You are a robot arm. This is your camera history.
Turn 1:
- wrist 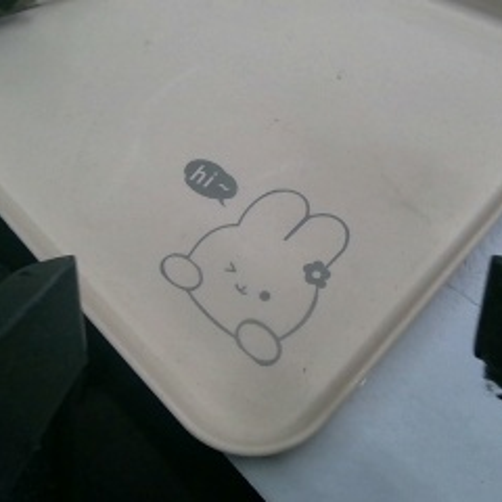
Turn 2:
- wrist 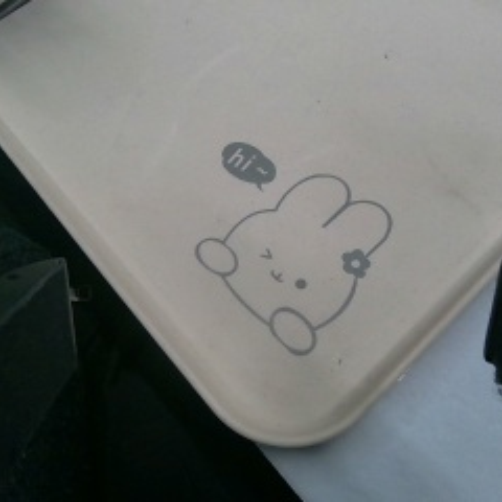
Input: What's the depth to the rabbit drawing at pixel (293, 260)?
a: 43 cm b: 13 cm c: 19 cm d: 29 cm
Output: c
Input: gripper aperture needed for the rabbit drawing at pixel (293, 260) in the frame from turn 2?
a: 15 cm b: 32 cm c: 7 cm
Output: c
